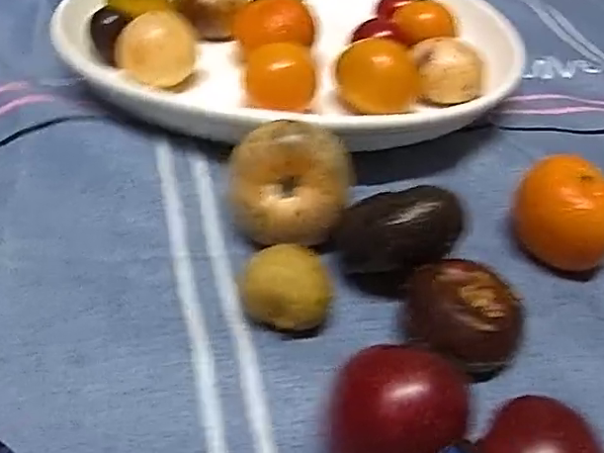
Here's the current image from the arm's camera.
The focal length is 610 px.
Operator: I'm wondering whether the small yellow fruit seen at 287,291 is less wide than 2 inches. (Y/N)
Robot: Y
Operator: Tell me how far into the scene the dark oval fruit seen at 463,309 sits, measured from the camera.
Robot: Around 6.8 inches
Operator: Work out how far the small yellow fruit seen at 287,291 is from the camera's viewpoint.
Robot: Around 7.2 inches
